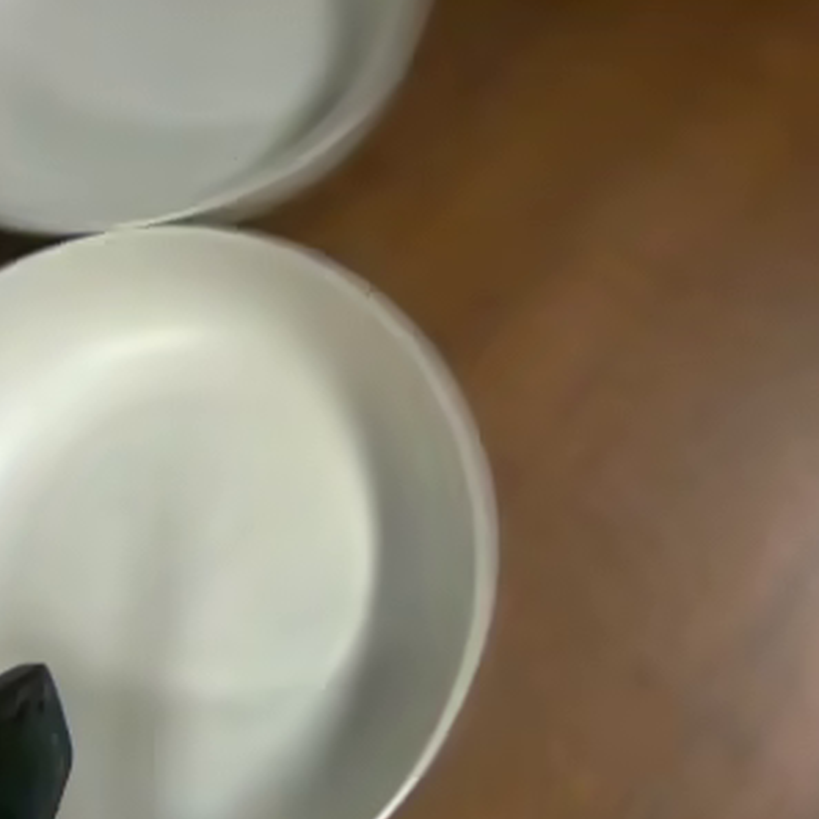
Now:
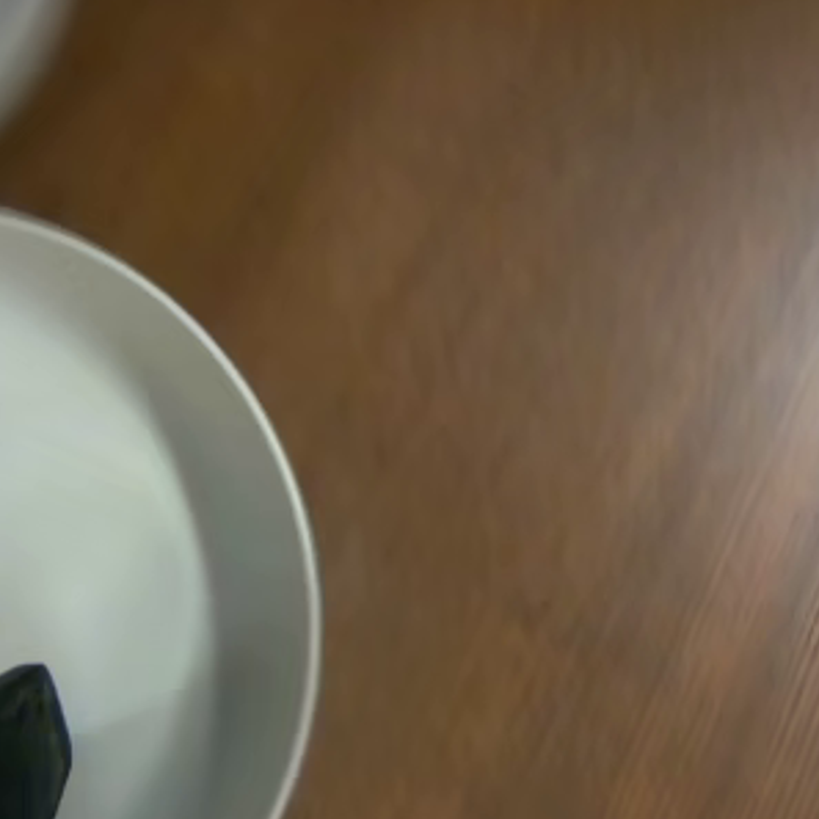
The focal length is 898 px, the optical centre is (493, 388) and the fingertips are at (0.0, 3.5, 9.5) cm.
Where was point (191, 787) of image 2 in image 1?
[311, 773]
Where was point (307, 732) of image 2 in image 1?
[441, 739]
